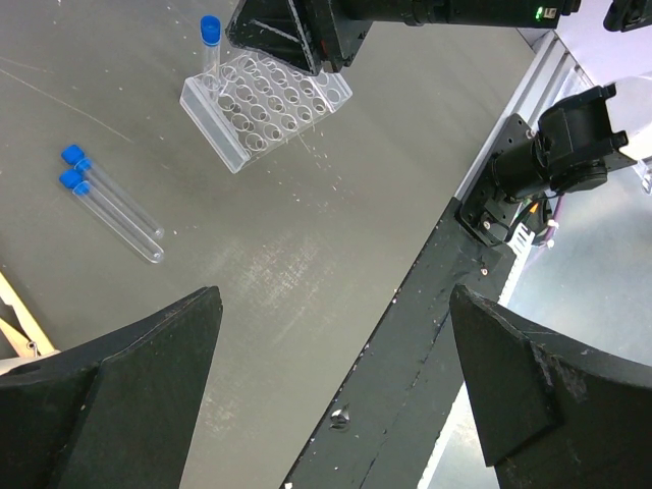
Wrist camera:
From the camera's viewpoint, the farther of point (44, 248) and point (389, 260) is point (389, 260).
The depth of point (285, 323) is 340 millimetres.
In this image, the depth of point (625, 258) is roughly 603 millimetres.
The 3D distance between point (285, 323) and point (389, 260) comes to 127 millimetres.
